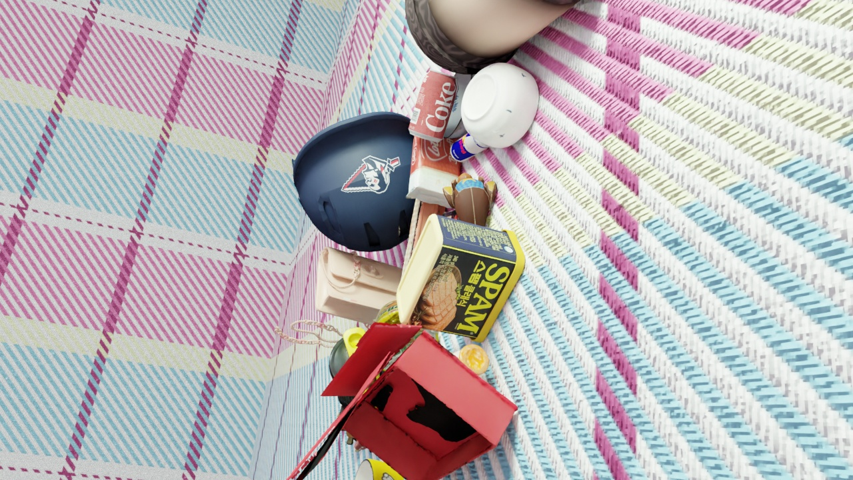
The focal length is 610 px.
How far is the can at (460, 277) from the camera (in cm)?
72.0
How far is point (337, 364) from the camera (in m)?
0.952
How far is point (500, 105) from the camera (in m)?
0.737
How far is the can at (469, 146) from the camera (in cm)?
87.7
